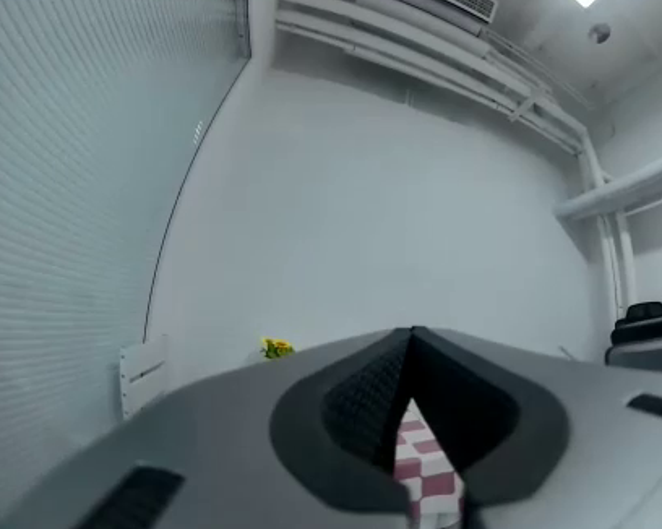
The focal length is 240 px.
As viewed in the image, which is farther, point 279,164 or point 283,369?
point 279,164

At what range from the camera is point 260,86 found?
1475 millimetres

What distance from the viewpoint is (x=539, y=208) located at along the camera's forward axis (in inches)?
65.51

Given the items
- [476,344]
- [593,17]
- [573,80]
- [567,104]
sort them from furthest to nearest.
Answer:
1. [567,104]
2. [573,80]
3. [593,17]
4. [476,344]

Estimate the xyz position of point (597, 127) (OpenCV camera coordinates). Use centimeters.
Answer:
(288.9, -143.4, 135.5)

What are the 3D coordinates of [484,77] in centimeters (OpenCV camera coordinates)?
(121.5, -157.7, 138.3)

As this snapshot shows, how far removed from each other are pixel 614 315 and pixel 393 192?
2.19 meters

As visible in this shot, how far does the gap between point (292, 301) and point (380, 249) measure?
565mm

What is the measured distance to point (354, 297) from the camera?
1.36 m

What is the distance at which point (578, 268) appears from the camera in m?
1.63

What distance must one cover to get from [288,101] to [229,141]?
49.4 centimetres

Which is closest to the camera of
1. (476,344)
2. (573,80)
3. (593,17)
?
(476,344)

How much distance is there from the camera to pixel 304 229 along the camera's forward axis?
4.531ft

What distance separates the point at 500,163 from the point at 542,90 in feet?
2.69

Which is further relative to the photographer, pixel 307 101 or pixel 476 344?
pixel 307 101

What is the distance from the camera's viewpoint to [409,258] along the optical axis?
4.713 ft

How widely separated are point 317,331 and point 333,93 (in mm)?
1602

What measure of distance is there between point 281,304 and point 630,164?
10.563 feet

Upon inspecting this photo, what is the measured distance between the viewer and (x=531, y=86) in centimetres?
122.9

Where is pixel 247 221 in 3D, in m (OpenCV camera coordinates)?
(-0.456, -0.219, 1.343)

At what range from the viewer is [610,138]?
1220 mm

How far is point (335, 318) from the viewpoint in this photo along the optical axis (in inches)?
52.53
